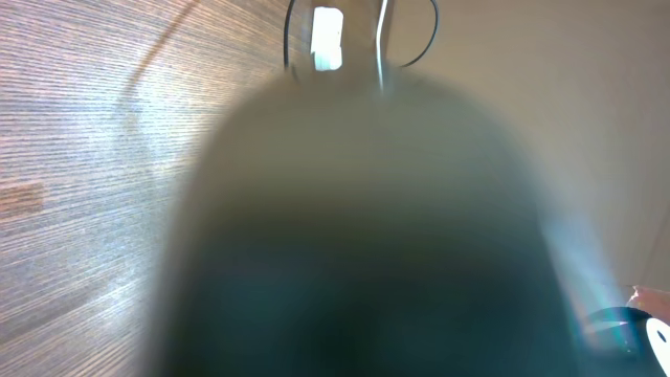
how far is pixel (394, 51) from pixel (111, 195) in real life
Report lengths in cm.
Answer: The distance is about 71.7 centimeters.
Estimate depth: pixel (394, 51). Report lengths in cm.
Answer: 79.9 centimeters, roughly.
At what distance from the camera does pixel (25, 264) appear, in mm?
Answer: 194 millimeters, roughly.
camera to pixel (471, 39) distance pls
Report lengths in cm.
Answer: I'd estimate 74.3 centimeters.
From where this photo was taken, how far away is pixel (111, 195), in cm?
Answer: 23.4 centimeters.
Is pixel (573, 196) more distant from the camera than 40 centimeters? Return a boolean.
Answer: True
